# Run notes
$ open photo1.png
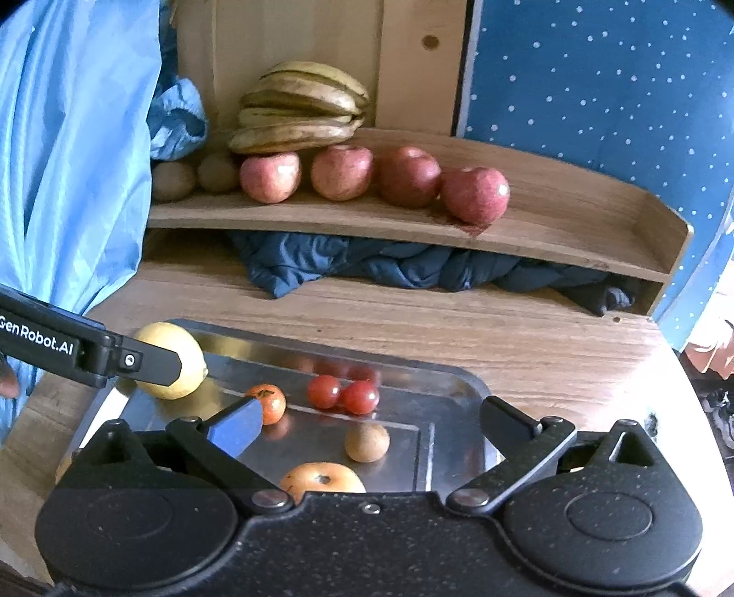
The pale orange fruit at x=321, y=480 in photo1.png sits 165 mm from the camera.
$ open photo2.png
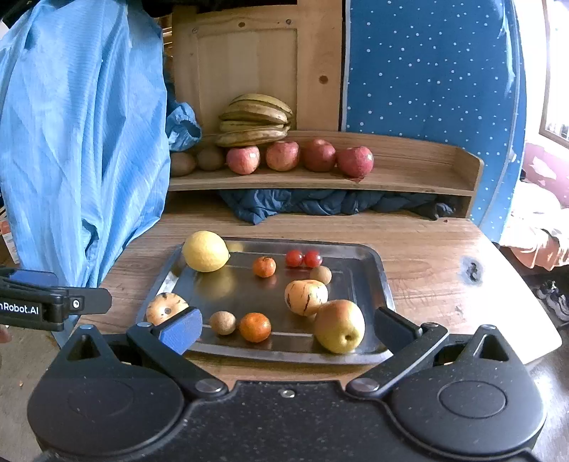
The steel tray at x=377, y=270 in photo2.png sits 354 mm from the camera.
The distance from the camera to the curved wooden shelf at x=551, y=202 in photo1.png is 375 mm.
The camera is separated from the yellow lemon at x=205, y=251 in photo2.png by 335 mm.
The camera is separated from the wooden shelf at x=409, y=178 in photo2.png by 498 mm.
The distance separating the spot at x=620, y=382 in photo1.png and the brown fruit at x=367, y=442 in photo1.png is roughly 259 mm.
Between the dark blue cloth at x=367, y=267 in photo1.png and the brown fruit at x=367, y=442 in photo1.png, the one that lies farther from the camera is the dark blue cloth.
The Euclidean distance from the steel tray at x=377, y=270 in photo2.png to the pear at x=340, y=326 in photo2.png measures 146 mm.
